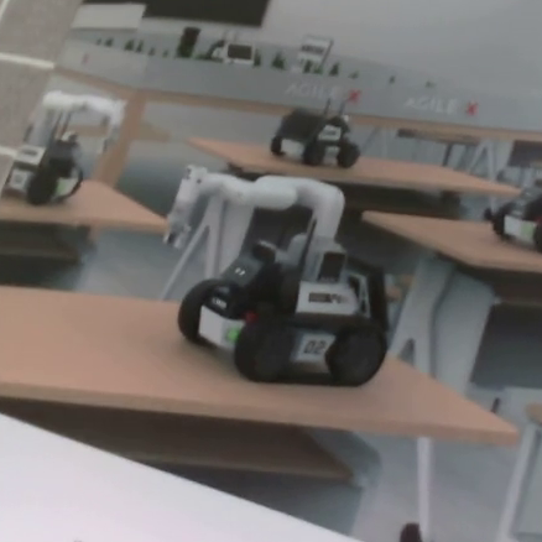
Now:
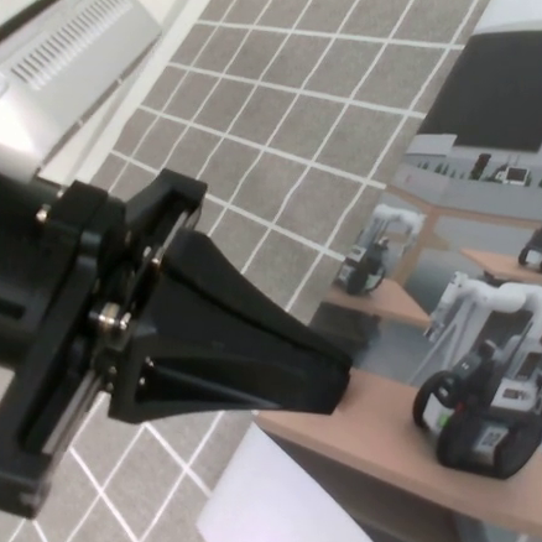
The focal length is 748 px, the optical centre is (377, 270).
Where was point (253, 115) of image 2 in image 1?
out of view
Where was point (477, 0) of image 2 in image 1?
out of view
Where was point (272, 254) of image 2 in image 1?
out of view
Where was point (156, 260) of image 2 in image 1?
out of view
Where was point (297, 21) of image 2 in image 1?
out of view
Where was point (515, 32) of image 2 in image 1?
out of view
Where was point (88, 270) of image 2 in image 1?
out of view
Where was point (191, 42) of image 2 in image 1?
out of view
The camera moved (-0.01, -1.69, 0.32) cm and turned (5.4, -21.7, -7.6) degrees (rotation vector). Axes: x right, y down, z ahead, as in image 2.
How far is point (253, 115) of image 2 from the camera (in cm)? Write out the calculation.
Match in image 1: out of view, so can't triangulate
Depth ≈ 43.0 cm
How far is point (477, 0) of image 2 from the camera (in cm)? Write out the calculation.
Match in image 1: out of view, so can't triangulate
Depth ≈ 34.8 cm
